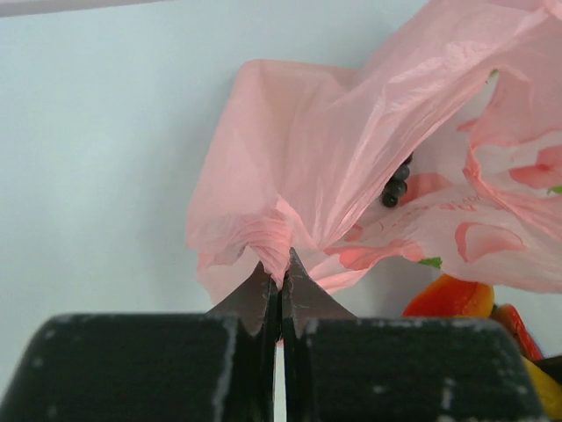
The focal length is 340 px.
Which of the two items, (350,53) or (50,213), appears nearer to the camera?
(50,213)

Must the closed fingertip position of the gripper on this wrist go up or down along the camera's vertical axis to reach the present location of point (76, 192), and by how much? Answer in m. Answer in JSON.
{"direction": "up", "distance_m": 0.036}

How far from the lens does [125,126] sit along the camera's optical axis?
1.260 ft

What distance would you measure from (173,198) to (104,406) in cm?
35.8

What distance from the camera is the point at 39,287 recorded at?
0.33 meters

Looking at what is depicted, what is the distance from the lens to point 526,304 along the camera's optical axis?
0.39 m

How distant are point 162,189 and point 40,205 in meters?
0.12

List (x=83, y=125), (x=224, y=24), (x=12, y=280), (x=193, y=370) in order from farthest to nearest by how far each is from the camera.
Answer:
(x=224, y=24) → (x=83, y=125) → (x=12, y=280) → (x=193, y=370)

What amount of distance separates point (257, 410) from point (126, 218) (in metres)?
0.34

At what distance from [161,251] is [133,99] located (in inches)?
7.21

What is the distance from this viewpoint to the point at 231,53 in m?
0.43

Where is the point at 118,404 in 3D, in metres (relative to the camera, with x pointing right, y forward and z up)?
(-0.014, 0.029, -0.017)

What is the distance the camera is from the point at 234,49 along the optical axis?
1.421 ft

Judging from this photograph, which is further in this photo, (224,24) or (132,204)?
(224,24)

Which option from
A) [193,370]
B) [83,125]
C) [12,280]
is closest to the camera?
[193,370]

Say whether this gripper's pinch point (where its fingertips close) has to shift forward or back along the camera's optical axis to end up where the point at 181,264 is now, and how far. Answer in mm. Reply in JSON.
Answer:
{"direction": "forward", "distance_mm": 203}

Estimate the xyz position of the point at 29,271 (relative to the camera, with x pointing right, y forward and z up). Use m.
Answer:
(-0.254, 0.330, -0.060)

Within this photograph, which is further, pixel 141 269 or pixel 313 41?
pixel 313 41

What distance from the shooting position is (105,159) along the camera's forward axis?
370 millimetres

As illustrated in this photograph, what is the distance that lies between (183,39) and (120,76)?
93 millimetres

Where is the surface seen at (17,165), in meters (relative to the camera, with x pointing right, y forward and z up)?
(-0.286, 0.356, 0.047)

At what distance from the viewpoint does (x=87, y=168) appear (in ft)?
1.20

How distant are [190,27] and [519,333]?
1.667 feet

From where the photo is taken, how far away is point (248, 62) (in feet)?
1.38

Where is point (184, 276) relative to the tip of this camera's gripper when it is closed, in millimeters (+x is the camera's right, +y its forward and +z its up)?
(-103, 200, -50)

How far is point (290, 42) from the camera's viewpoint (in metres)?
0.45

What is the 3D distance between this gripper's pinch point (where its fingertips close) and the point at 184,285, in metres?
0.23
